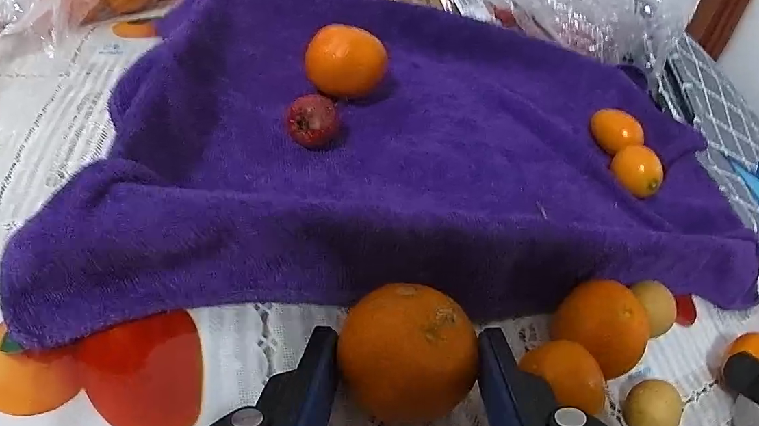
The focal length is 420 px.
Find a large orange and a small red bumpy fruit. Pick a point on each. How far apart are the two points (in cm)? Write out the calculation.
Large orange: at (343, 57), depth ≈ 19.4 cm
Small red bumpy fruit: at (313, 122), depth ≈ 17.4 cm
Offset in the image plane ≈ 4.0 cm
Depth offset = 19.4 - 17.4 = 2.0 cm
Distance = sqrt(offset in the image plane^2 + depth offset^2) = sqrt(4.0^2 + 2.0^2) = 4.5 cm
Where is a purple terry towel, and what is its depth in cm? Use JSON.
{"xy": [469, 180], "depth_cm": 20.1}
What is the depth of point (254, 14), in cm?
22.9
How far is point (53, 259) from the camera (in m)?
0.091
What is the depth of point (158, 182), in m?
0.114
